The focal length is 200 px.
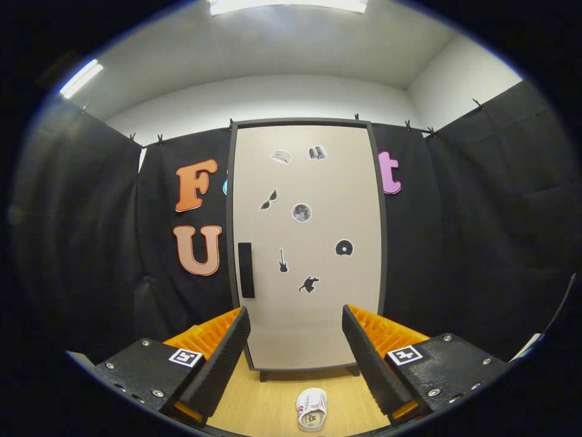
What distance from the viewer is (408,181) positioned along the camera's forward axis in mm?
1022

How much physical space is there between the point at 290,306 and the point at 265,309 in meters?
0.059

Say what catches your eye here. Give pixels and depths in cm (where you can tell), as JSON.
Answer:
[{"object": "wooden floor", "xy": [268, 400]}, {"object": "shoe cabinet", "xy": [305, 243], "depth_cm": 43.5}]

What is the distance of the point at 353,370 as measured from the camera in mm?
494

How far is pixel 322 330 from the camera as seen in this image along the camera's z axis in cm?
41.4

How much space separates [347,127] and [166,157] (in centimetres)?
119.6

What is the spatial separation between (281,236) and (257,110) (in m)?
1.245

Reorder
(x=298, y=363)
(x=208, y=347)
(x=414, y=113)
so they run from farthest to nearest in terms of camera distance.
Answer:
(x=414, y=113)
(x=298, y=363)
(x=208, y=347)

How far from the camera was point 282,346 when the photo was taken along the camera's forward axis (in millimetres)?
408

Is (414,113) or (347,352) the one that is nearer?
(347,352)

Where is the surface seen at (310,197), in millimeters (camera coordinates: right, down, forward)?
(43, -54, 446)

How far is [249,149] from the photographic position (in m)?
0.455

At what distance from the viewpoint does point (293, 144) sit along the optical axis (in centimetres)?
45.7

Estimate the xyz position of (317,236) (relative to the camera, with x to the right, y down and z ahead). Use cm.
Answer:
(5.8, 4.5, 43.7)

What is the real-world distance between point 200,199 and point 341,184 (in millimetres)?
871

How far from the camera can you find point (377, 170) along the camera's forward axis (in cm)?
45.5

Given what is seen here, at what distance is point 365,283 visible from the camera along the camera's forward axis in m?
0.426

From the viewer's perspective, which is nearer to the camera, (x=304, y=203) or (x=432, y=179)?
(x=304, y=203)
